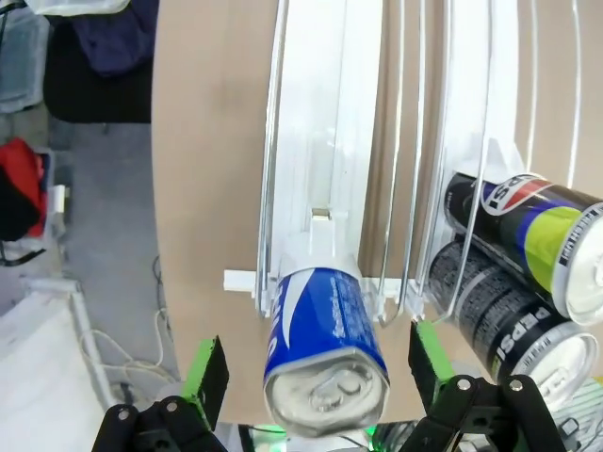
1. I want the one farther from the camera, the black cans at column 528, row 235 or the surface at column 385, row 438.
surface at column 385, row 438
2. Guess how far the blue can at column 324, row 343 is from the lens. I need it in centimeters. Roughly is fine. Just the number.
12
3. Camera distance of the rack at column 310, row 141? I need it in centimeters. Roughly is fine. Just the number.
23
4. Quick sanity check: the surface at column 49, row 196 more than 50 cm out from the camera? Return a boolean.
true
5. closer one? the surface at column 531, row 124 / the surface at column 146, row 235
surface at column 531, row 124
6. Checking: how far is the surface at column 399, row 273 from my camera right now? I need it in centimeters. Roughly is fine. Just the number.
26
